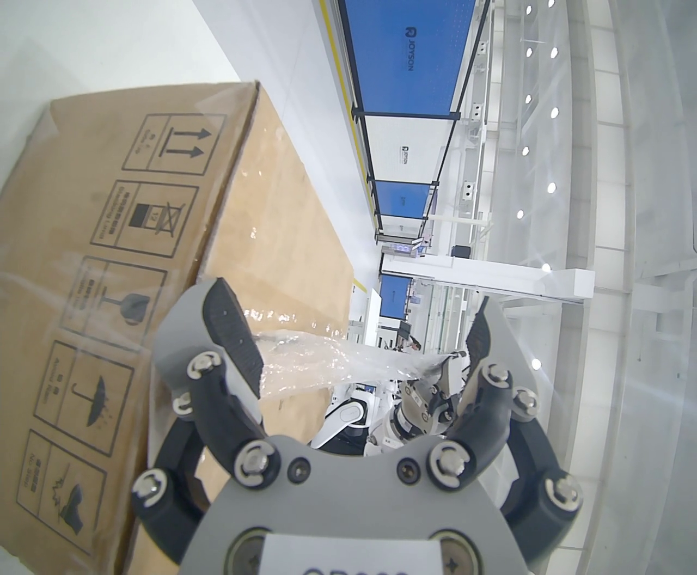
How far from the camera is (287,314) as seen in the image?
0.620 ft

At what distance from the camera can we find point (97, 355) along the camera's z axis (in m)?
0.097

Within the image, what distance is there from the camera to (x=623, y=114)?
12.461 feet

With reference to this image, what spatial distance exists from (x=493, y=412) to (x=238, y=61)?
61.95 inches

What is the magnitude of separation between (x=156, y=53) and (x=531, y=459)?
0.367m

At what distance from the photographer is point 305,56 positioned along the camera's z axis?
165.5cm

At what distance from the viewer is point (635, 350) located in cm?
367.7

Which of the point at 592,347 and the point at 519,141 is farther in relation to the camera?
the point at 519,141

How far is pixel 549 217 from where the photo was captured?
190.82 inches

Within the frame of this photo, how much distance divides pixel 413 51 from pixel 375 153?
1.473m

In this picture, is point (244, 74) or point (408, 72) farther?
point (408, 72)

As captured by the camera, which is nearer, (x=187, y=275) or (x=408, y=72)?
(x=187, y=275)

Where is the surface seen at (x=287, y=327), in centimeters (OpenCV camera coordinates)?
(-4.9, 2.9, 19.2)

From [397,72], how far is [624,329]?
5.063 metres

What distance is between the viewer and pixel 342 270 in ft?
1.117

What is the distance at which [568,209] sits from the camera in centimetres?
442.6

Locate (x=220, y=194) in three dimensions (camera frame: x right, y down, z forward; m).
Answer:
(-0.058, -0.040, 0.110)
